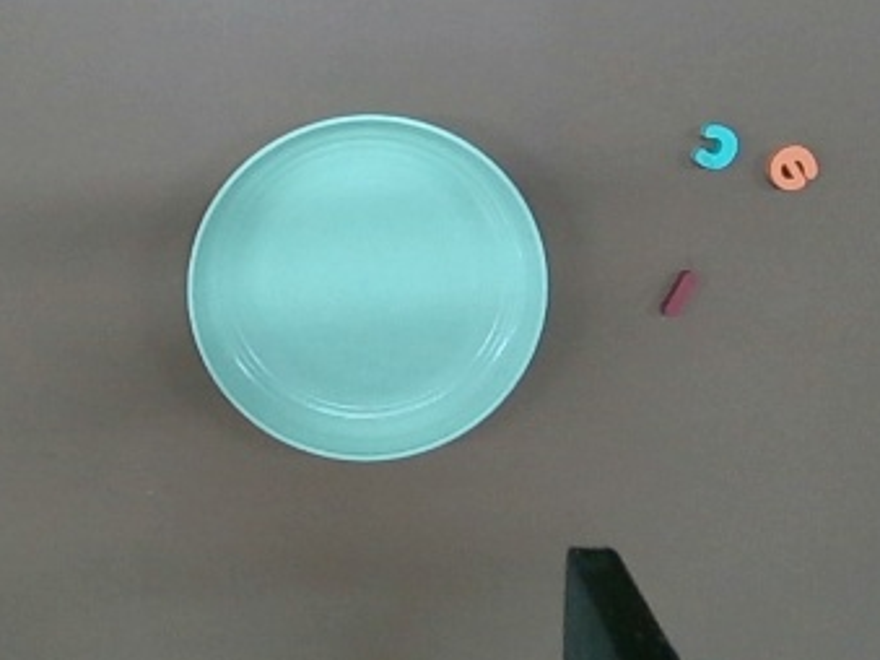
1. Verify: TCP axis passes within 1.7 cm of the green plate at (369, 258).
no
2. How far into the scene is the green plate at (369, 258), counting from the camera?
roughly 57.0 cm
